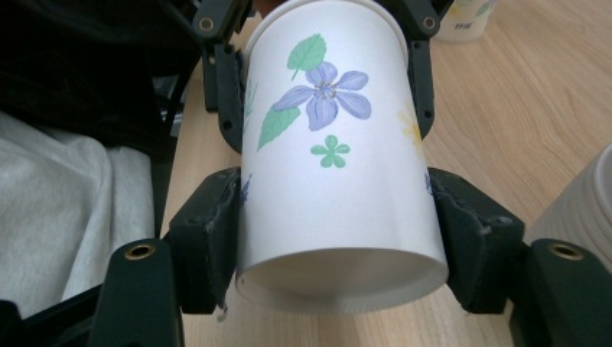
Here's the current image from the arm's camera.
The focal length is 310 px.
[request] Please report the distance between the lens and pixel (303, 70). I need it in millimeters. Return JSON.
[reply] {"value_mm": 80}
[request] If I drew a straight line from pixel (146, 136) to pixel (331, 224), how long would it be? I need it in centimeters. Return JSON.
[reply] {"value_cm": 36.7}
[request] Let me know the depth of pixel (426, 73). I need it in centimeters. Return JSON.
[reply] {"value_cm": 12.3}
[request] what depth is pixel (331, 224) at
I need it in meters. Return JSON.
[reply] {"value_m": 0.060}
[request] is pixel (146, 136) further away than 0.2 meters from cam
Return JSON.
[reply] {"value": true}
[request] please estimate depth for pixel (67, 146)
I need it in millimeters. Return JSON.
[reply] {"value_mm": 288}
